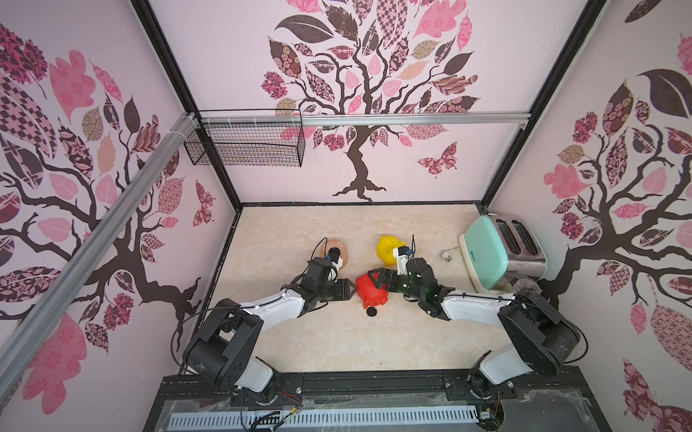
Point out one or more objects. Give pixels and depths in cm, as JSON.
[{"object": "mint green toaster", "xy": [499, 251], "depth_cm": 84.8}, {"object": "white toaster plug", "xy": [446, 255], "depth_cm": 102.9}, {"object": "white cable duct", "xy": [399, 415], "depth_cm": 71.2}, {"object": "black wire basket", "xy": [283, 146], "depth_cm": 83.2}, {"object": "black base rail", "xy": [449, 389], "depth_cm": 74.4}]
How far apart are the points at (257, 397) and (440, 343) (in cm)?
55.6
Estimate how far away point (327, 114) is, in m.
0.953
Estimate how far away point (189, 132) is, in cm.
85.7
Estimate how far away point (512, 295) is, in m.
0.516
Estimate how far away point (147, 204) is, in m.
0.723
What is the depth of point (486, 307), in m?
0.534
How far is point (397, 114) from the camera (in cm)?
95.5
